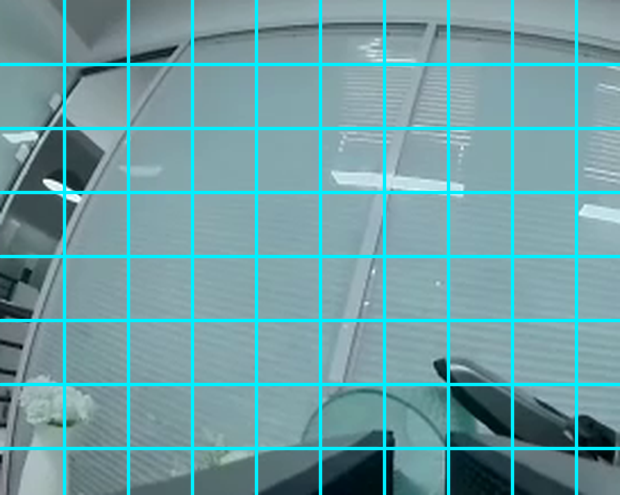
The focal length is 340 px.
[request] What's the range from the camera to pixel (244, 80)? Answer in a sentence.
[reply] Its depth is about 47.9 inches.
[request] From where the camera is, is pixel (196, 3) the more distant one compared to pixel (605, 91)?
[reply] yep
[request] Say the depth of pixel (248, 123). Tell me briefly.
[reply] Somewhere near 43.5 inches.
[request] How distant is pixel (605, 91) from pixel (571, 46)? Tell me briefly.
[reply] approx 8.9 inches
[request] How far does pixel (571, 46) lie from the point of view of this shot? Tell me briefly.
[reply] Maybe 32.4 inches.
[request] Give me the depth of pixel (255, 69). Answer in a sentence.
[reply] The depth is 48.3 inches.
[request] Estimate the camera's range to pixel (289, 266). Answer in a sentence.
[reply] I'd say 32.9 inches.
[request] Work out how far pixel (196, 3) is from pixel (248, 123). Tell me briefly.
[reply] approx 42.3 inches
